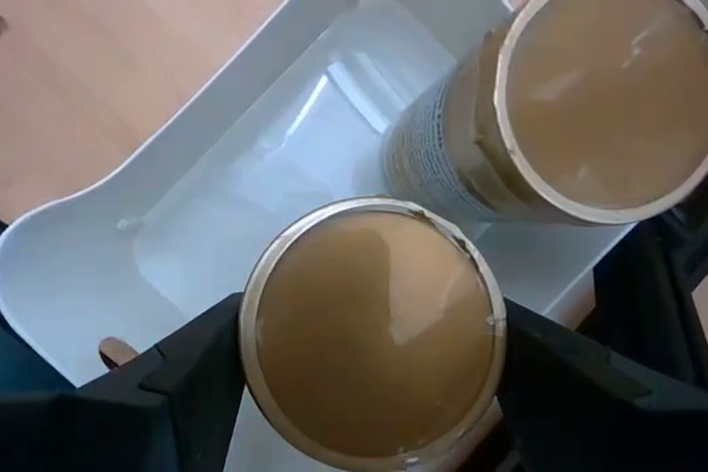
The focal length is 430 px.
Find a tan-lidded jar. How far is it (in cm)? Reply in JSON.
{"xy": [367, 328], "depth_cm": 8.8}
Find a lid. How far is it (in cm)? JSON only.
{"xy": [262, 393], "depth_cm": 8.5}
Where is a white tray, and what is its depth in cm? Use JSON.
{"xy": [78, 249], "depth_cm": 17.1}
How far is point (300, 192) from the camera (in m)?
0.205
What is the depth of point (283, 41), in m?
0.199
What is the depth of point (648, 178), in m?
0.097
